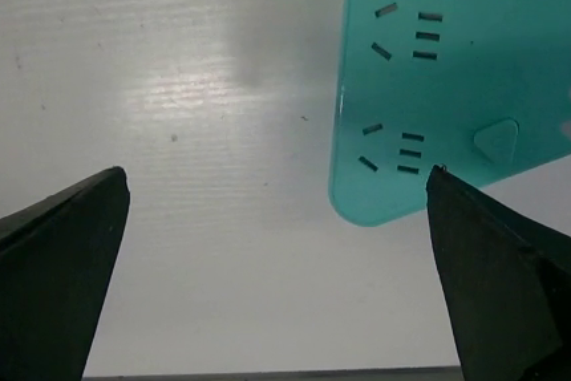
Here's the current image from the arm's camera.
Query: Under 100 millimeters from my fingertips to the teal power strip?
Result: yes
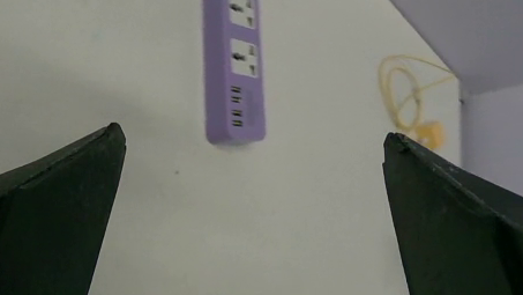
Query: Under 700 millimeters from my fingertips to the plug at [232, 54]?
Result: yes
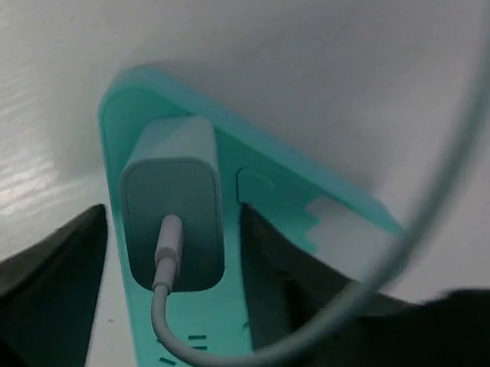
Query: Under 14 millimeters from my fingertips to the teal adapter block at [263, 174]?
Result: no
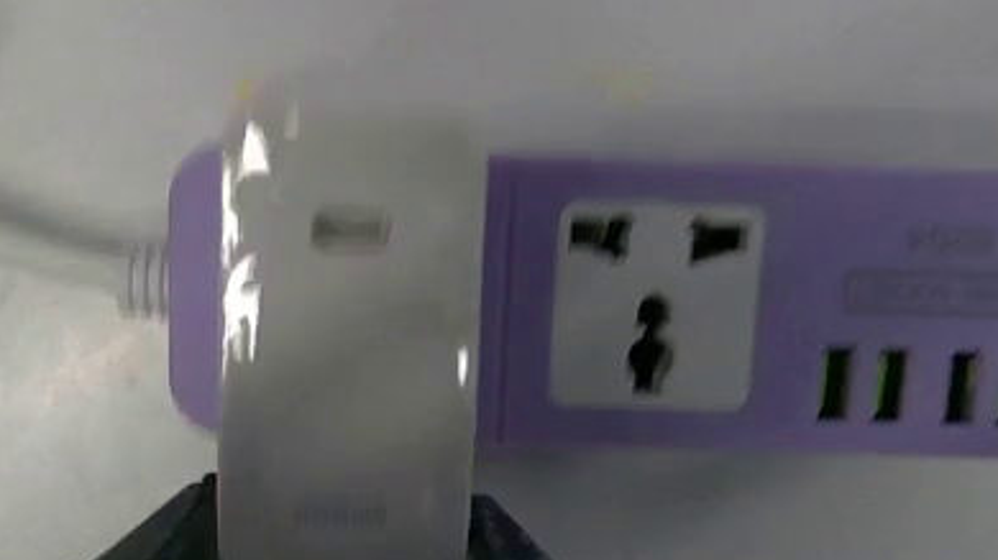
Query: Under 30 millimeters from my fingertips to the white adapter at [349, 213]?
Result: no
